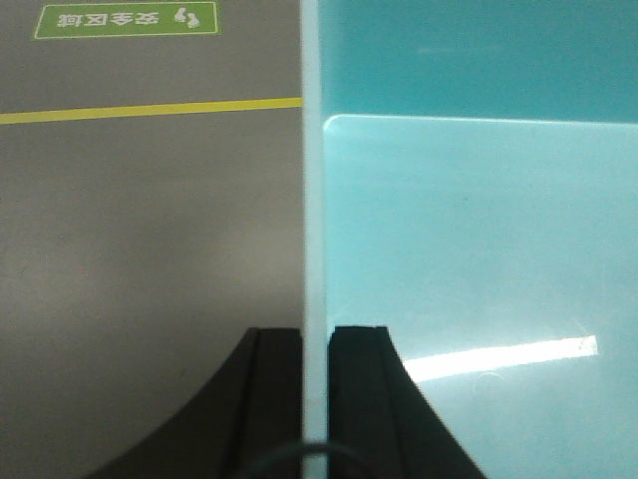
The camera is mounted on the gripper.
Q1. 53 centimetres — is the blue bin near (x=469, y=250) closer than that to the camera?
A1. yes

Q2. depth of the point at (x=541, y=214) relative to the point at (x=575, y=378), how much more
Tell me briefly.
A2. Roughly 4.0 centimetres.

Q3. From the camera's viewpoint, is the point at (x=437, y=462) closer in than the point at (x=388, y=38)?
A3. yes

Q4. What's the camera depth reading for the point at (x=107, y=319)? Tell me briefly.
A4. Looks like 122.6 centimetres.

